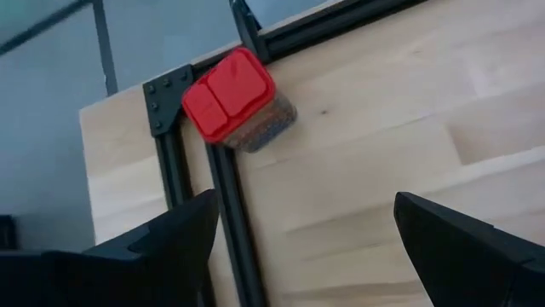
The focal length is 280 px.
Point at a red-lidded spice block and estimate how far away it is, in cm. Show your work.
Position in the image: (237, 109)
Opposite edges: (202, 134), (272, 80)
Span in pixels = √((272 - 202)² + (134 - 80)²) = 88 px
Real span ≈ 6.3 cm
Depth = focal length · real span / span in pixels = 280 · 6.3 / 88 = 20.0 cm
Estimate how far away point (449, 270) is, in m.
0.076
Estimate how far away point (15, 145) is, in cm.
154.1
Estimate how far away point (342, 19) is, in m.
0.242
